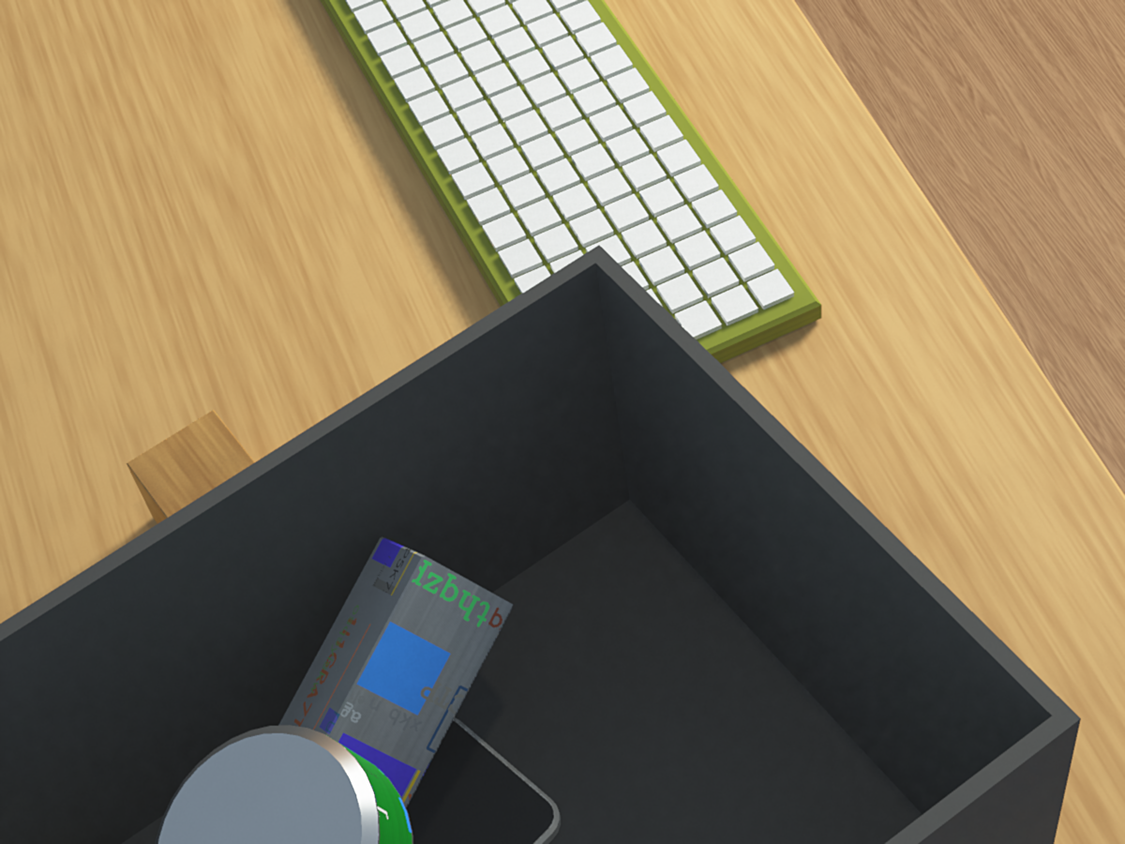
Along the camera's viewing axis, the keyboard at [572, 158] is 103.9 centimetres out.
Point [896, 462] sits 93.5 centimetres from the camera.
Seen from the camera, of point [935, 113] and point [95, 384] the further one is point [935, 113].
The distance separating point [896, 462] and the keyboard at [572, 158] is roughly 23.2 centimetres.
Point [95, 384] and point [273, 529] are 25.9 centimetres apart.
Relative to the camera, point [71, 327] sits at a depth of 103.0 centimetres.
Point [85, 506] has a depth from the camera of 96.7 centimetres.
